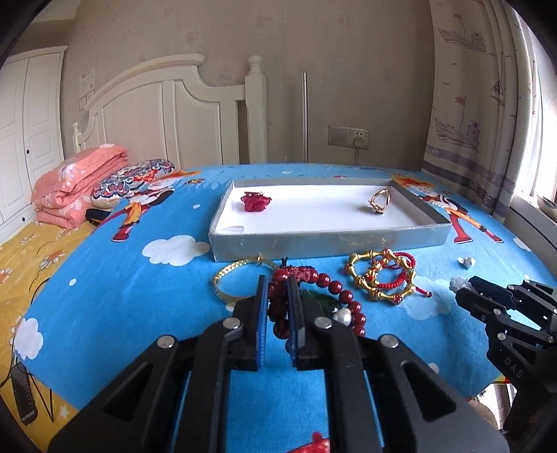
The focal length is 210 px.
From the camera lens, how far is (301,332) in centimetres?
7.0

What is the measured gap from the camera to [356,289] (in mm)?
179

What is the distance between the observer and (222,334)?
2.62 inches

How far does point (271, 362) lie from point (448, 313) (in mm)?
161

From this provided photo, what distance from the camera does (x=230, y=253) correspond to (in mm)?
209

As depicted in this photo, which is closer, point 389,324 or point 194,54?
point 389,324

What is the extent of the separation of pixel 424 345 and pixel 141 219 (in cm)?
40.1

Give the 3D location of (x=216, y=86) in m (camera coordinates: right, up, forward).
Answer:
(-0.285, 0.660, 0.802)

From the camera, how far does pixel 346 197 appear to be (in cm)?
34.8

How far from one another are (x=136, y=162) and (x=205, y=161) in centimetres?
48.2

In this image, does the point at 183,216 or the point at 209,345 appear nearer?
the point at 209,345

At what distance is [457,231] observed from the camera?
258 mm

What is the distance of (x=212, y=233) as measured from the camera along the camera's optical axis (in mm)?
198

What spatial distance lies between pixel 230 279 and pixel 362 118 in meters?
0.872

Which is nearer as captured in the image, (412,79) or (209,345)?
(209,345)

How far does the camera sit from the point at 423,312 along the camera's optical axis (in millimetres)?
145

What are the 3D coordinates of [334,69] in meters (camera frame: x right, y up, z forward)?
(0.235, 0.664, 0.692)

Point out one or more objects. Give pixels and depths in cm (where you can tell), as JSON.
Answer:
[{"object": "red bead bracelet", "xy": [348, 299]}, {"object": "gold ring", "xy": [379, 202]}, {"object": "patterned pillow", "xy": [132, 177], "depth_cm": 61.0}, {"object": "grey tray", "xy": [313, 240], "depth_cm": 20.6}, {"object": "folded pink quilt", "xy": [76, 181]}, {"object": "gold bangle", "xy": [222, 278]}]
